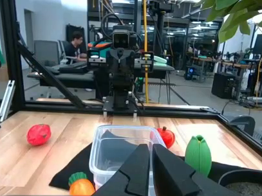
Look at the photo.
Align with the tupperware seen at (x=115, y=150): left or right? Pretty sure it's left.
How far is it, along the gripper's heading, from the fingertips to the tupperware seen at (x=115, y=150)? The tupperware seen at (x=115, y=150) is 29.0 centimeters ahead.
